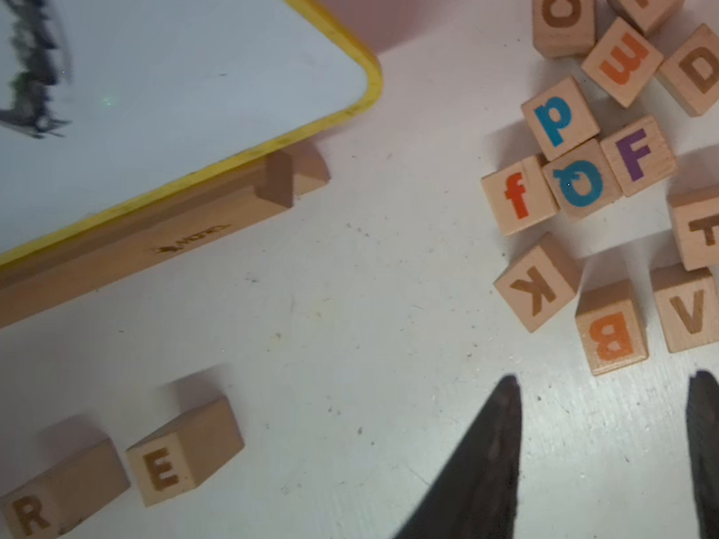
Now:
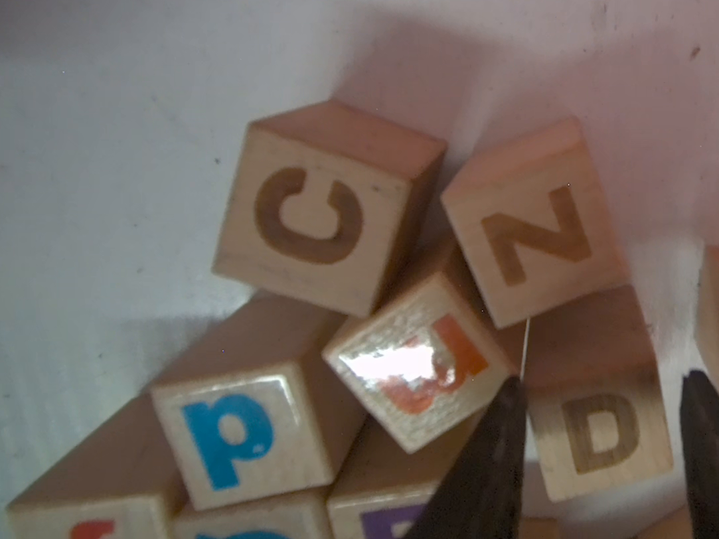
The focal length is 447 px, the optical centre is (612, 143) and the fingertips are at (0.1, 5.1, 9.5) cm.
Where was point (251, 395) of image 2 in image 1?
[558, 96]
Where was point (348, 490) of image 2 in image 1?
[607, 135]
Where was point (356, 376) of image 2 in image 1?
[596, 72]
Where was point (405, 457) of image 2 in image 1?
[626, 111]
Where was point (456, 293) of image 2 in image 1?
[625, 22]
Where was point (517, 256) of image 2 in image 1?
out of view
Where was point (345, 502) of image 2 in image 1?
[607, 140]
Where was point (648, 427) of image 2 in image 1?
out of view
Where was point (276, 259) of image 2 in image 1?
[554, 31]
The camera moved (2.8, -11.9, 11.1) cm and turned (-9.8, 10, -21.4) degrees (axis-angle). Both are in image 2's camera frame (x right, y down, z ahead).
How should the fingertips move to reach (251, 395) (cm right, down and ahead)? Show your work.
In image 1: (558, 96)
Lens distortion: small
With the camera's turn undone = (558, 96) rotated by (9.8, -10, 21.4) degrees = (512, -18)
Parallax in y = -18 - 395 = -413 px
Pixels from centre = -18 - 143 = -161 px
Depth = (focal length × move down - pixels from centre × move ahead) / parallax = (447 × (-11.9) - (-161) × 11.1) / (-413) = (-5319.3 - (-1787.1)) / (-413) = -3532.2 / (-413) = 8.6 cm
Right of the camera ≈ -6.9 cm
Down from the camera ≈ 4.5 cm
From the fingertips = (right, down, depth) - fingertips = (-6.9, 4.5, 8.6) - (0.1, 5.1, 9.5) = (-7.0, -0.6, -0.9) cm
Between the fingers? no
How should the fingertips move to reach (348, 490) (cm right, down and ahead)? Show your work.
In image 1: (607, 135)
Lens distortion: small
With the camera's turn undone = (607, 135) rotated by (9.8, -10, 21.4) degrees = (547, 42)
Parallax in y = 42 - 490 = -448 px
Pixels from centre = 42 - 143 = -101 px
Depth = (focal length × move down - pixels from centre × move ahead) / parallax = (447 × (-11.9) - (-101) × 11.1) / (-448) = (-5319.3 - (-1121.1)) / (-448) = -4198.2 / (-448) = 9.4 cm
Right of the camera ≈ -5.6 cm
Down from the camera ≈ 6.8 cm
From the fingertips = (right, down, depth) - fingertips = (-5.6, 6.8, 9.4) - (0.1, 5.1, 9.5) = (-5.7, 1.7, -0.1) cm
Between the fingers? no
